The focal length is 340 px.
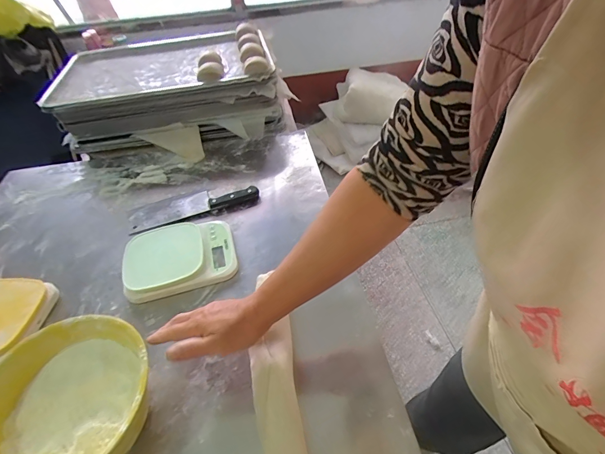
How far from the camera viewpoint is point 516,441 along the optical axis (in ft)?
1.658

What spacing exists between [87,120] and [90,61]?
1.083 ft

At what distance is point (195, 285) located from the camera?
594mm

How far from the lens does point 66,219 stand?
74.4cm

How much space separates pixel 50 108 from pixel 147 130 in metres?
0.221

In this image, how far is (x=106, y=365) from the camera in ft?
1.506

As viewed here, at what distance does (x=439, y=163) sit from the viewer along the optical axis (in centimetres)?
29.5

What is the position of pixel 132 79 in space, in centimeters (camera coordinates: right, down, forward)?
(-49.5, -42.7, 98.8)

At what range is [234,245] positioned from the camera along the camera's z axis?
650 mm

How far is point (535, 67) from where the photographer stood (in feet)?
0.540

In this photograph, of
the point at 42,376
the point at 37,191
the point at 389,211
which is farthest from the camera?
the point at 37,191

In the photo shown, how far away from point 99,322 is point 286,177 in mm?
494

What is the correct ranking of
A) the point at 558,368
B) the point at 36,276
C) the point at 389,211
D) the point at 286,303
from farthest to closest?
1. the point at 36,276
2. the point at 286,303
3. the point at 389,211
4. the point at 558,368

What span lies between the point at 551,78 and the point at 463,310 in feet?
4.561

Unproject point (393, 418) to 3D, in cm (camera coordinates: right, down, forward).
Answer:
(11.8, 24.9, 44.3)

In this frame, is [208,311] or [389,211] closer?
[389,211]

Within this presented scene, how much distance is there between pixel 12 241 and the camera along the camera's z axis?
71.3 cm

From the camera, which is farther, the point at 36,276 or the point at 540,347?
the point at 36,276

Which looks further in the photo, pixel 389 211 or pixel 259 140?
pixel 259 140

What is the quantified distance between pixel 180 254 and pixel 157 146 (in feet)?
1.482

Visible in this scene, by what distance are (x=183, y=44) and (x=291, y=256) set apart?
1.004 metres

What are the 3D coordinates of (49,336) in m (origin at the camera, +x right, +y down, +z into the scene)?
(-0.340, 0.147, 0.456)

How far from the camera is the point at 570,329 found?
17.5 centimetres
